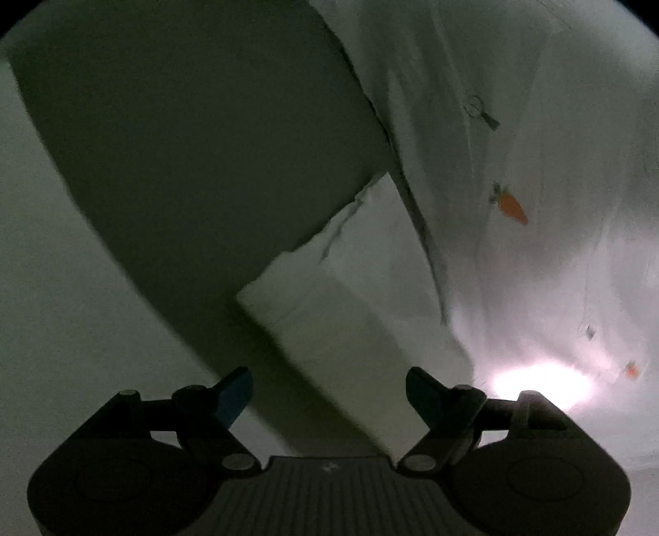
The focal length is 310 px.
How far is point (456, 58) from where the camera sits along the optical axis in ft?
0.791

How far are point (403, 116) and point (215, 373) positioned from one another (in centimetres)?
34.8

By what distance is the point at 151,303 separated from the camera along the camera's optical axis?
0.445 feet

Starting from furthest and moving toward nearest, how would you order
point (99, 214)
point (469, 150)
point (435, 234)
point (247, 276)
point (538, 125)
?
1. point (435, 234)
2. point (469, 150)
3. point (538, 125)
4. point (247, 276)
5. point (99, 214)

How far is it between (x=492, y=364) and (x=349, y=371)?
0.322 meters

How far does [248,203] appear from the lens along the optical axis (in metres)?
0.189

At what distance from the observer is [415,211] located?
0.387 m

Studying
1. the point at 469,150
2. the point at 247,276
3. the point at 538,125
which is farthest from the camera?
the point at 469,150

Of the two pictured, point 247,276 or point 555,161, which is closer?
point 247,276

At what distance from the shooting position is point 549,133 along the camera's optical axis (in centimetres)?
23.3

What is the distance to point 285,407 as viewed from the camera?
0.200 m

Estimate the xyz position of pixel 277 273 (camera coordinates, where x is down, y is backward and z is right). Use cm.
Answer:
(-1.4, -20.2, -3.2)

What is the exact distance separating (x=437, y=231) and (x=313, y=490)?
1.270 feet

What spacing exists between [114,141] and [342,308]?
0.206m

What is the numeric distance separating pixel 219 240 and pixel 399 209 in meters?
0.240

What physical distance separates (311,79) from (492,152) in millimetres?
219

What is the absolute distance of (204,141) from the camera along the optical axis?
0.534 feet

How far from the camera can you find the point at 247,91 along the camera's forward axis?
0.623 ft

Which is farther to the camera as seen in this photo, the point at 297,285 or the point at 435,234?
the point at 435,234

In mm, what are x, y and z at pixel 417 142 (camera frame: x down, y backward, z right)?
(-188, -329, 115)

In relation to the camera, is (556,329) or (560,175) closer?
(560,175)

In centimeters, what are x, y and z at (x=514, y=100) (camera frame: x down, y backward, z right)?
(-21.5, -23.5, 21.0)

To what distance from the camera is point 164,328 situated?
0.459ft
